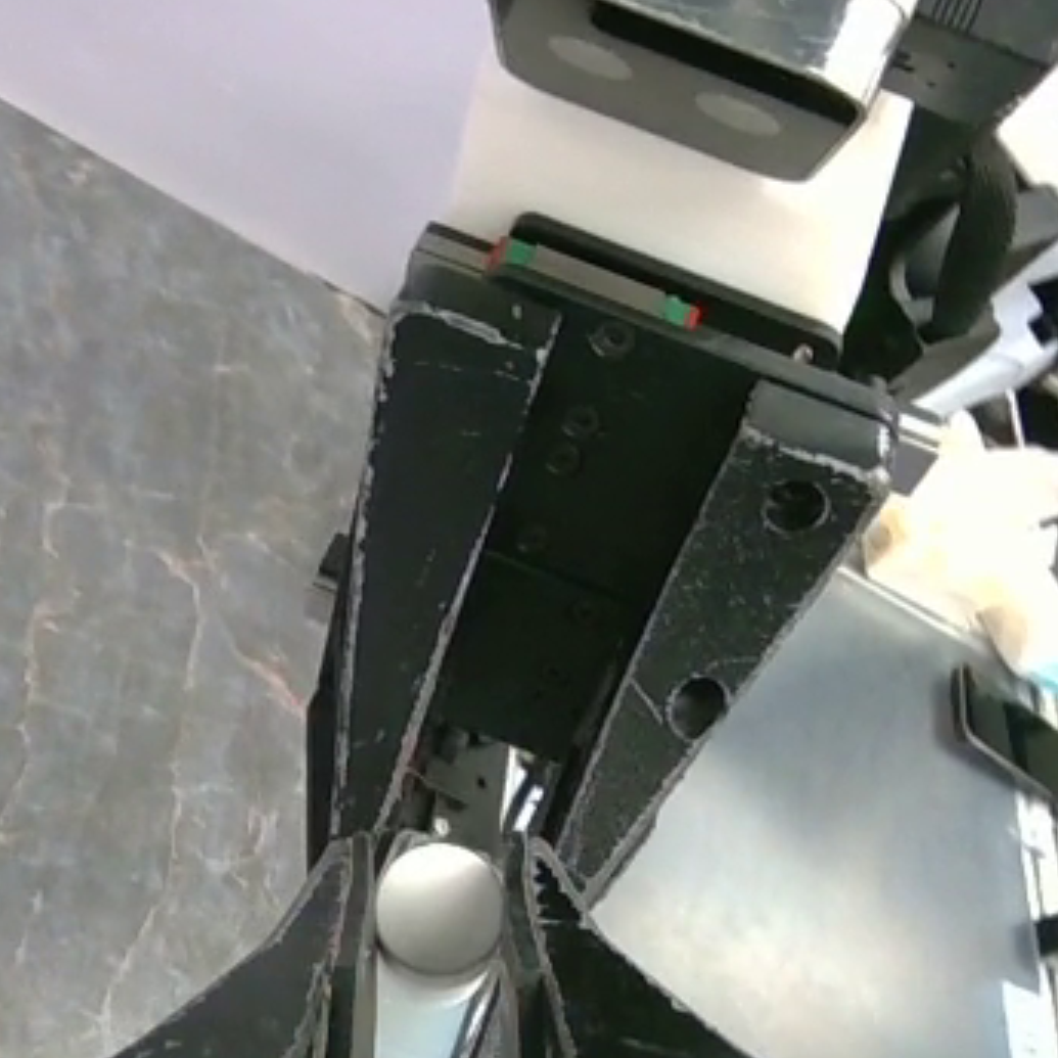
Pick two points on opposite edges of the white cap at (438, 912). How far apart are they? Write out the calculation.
Actual span ≈ 1.5 cm
Endpoints: (438, 841), (438, 973)
Span in the image = 973 - 841 = 132 px
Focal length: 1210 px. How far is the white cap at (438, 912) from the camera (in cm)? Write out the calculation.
Distance from the camera = focal length × actual span / span in the image = 1210 × 1.5 / 132 = 13.8 cm
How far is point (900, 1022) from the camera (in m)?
0.70
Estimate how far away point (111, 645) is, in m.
0.55
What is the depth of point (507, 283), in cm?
15.8
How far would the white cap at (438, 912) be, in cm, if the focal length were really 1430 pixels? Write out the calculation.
Distance from the camera = focal length × actual span / span in the image = 1430 × 1.5 / 132 = 16.2 cm
